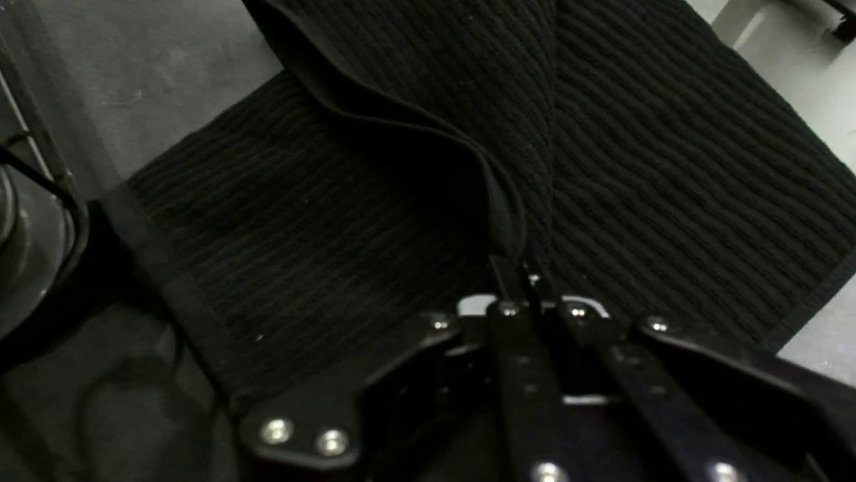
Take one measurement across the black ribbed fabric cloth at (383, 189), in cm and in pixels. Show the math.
Physical span: about 33.4 cm
Edge pixels: (114, 221), (817, 138)
Span in the image = sqrt((817 - 114)^2 + (221 - 138)^2) = 708 px
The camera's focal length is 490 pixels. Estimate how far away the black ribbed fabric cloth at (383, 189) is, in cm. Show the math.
Depth = focal length * physical span / span in the image = 490 * 33.4 / 708 = 23.1 cm
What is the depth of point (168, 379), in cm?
22.3
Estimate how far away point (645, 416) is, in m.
0.084
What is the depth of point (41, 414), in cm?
22.2
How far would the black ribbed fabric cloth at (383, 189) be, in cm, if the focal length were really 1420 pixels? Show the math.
Depth = focal length * physical span / span in the image = 1420 * 33.4 / 708 = 67.0 cm
